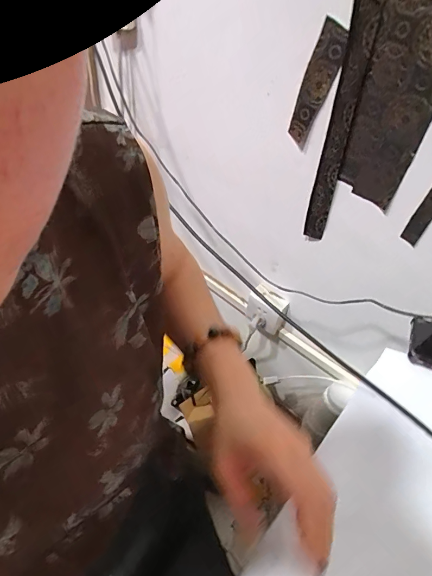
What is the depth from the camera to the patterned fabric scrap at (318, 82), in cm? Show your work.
Edge pixels: (340, 23), (294, 142)
Real size across the view ≈ 19.6 cm
Size in the image = √((340 - 294)² + (142 - 23)²) = 128 px
Focal length ≈ 380 px
Distance from the camera = focal length · real size / size in the image = 380 · 19.6 / 128 = 58.2 cm
